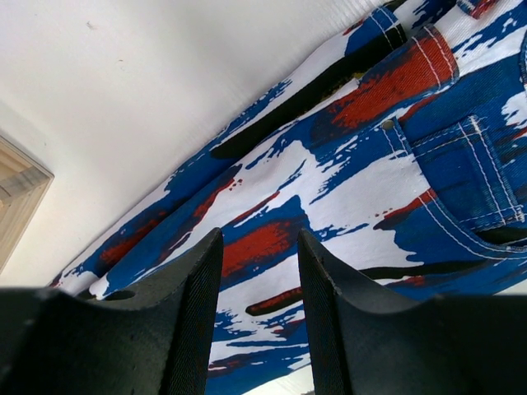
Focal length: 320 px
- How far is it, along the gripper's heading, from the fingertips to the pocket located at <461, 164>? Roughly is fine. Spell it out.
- five centimetres
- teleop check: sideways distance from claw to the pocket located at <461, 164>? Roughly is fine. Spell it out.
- twelve centimetres right
